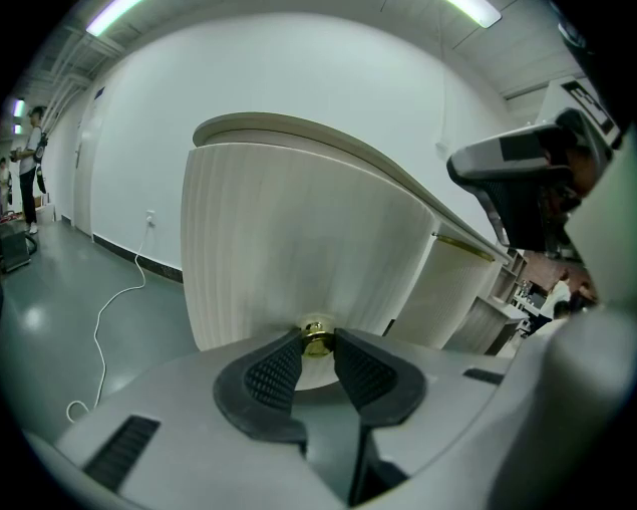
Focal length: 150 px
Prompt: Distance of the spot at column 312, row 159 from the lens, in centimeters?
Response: Approximately 8.9 cm.

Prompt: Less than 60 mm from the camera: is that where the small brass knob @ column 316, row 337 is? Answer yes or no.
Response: no

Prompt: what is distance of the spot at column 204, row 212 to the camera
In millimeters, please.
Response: Looks like 95 mm.

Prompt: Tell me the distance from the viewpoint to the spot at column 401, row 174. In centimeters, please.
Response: Maybe 17.7 cm.

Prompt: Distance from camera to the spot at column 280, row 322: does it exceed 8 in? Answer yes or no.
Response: no

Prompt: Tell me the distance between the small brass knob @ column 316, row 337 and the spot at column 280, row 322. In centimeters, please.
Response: I get 3.1 cm.

